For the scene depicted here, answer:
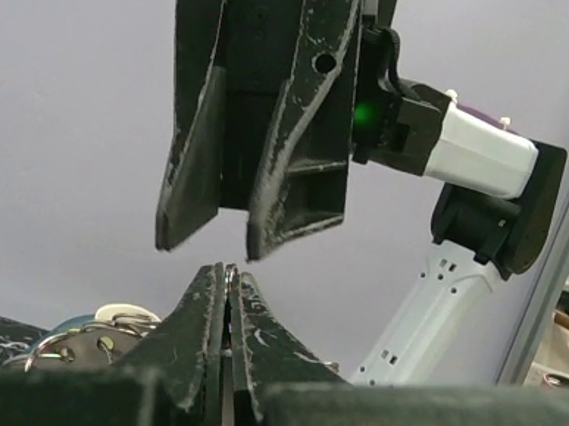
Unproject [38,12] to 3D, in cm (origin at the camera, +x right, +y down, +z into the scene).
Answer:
(-34.9, -28.5, 78.4)

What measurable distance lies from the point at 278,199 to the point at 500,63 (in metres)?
0.68

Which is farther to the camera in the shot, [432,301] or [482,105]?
[482,105]

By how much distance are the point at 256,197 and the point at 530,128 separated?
71.6cm

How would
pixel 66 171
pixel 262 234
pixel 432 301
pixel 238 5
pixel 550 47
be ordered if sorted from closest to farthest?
pixel 262 234, pixel 238 5, pixel 432 301, pixel 550 47, pixel 66 171

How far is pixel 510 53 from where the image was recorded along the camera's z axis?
0.78m

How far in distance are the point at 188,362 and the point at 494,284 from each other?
0.52m

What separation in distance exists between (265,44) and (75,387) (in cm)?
21.7

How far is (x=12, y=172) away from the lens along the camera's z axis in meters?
0.84

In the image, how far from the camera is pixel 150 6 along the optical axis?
2.553 ft

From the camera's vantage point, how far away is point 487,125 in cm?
47.2

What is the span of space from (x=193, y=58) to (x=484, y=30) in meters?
0.65

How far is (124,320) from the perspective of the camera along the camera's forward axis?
68.6 cm

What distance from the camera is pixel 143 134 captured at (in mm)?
819

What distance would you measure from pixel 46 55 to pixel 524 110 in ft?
2.20

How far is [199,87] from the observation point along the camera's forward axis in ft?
0.70

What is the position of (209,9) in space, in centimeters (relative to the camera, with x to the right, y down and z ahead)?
(-3.0, -8.1, 22.6)

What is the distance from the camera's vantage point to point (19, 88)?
2.658 ft

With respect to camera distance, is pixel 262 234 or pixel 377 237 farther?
pixel 377 237

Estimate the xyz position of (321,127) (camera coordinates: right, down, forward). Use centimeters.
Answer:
(1.5, -3.5, 23.6)

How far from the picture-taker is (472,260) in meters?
0.55

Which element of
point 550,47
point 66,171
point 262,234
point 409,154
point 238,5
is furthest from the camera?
point 66,171

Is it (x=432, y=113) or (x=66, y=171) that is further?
(x=66, y=171)
